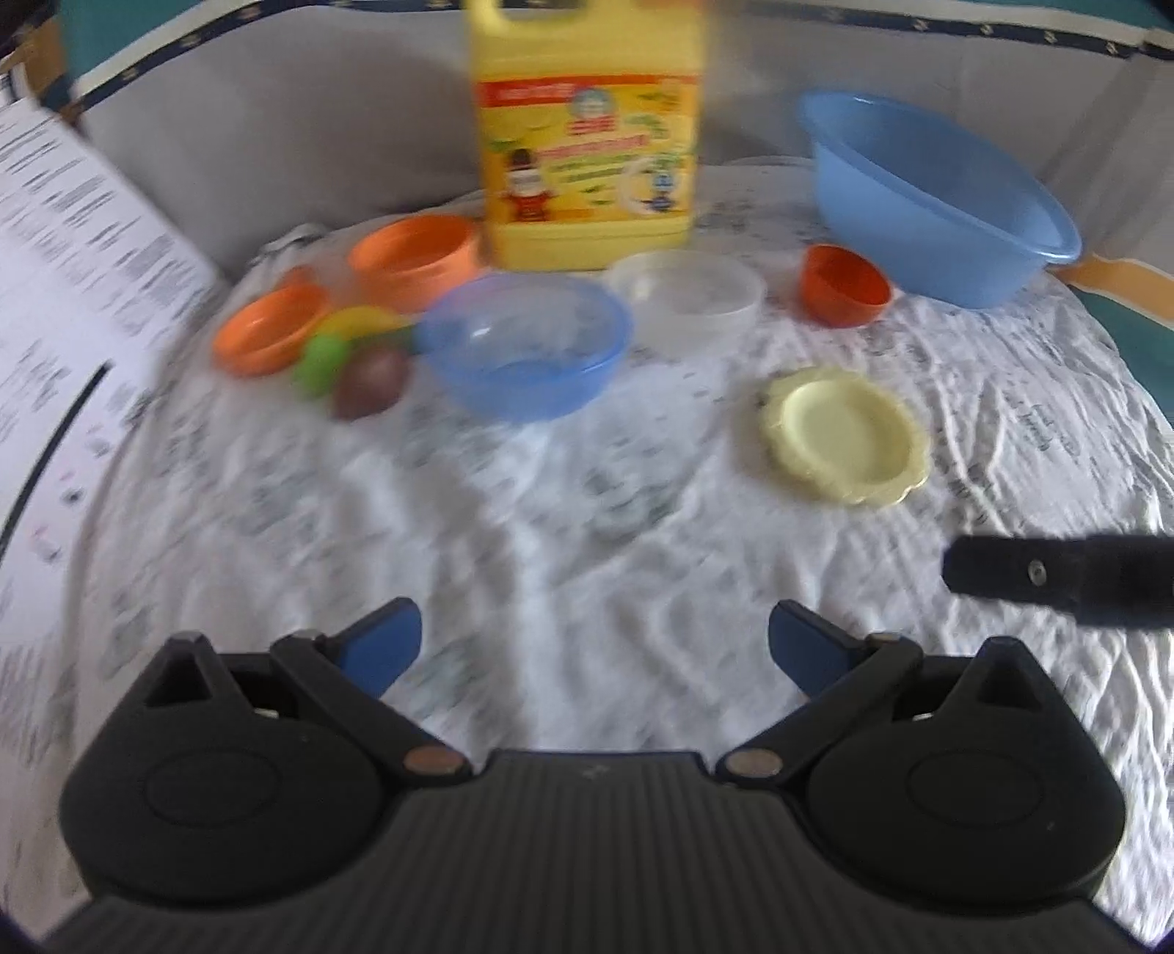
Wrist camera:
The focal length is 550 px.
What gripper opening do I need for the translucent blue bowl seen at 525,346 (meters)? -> 0.102
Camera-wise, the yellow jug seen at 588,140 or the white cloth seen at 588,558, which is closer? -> white cloth
